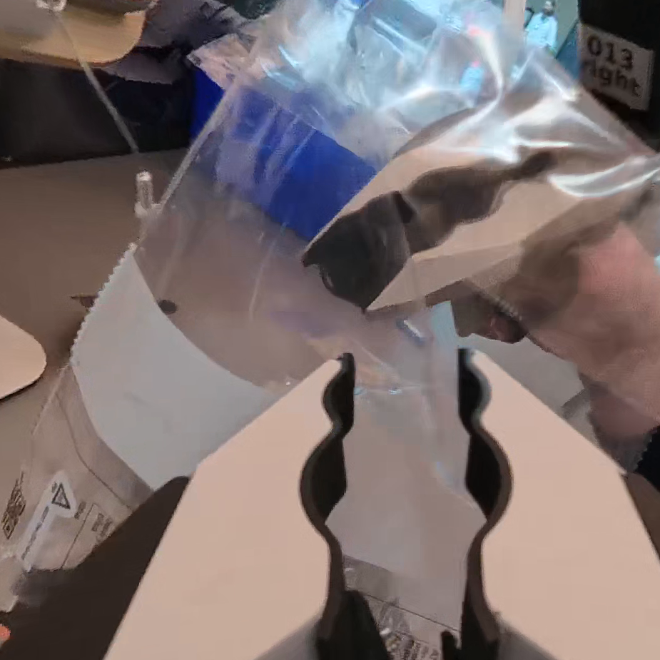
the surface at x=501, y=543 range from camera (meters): 0.075
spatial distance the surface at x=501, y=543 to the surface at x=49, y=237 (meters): 0.432
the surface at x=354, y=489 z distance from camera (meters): 0.131
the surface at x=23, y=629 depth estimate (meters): 0.071
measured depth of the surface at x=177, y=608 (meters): 0.070
